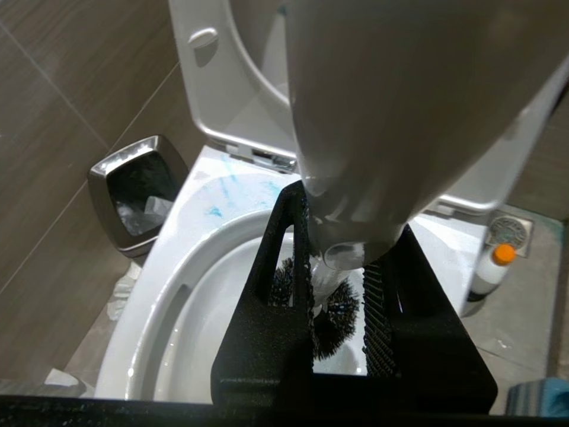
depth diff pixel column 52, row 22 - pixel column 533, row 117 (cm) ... 27.8
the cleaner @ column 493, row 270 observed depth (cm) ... 60.2
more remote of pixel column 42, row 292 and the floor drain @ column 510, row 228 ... floor drain @ column 510, row 228
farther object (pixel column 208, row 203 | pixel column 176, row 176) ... pixel column 176, row 176
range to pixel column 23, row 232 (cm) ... 66.3
